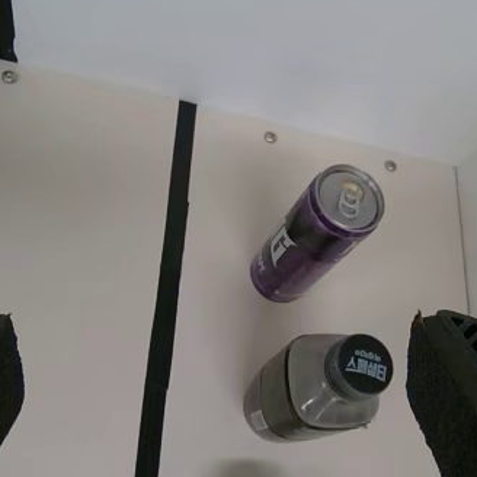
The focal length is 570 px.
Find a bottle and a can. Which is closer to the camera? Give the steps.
Bottle: at (320, 387), depth ≈ 36.3 cm
Can: at (339, 210), depth ≈ 40.2 cm
Compare the depths: 36.3 < 40.2
Closer: bottle
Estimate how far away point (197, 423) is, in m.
0.47
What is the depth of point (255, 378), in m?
0.47
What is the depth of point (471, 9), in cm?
46.1
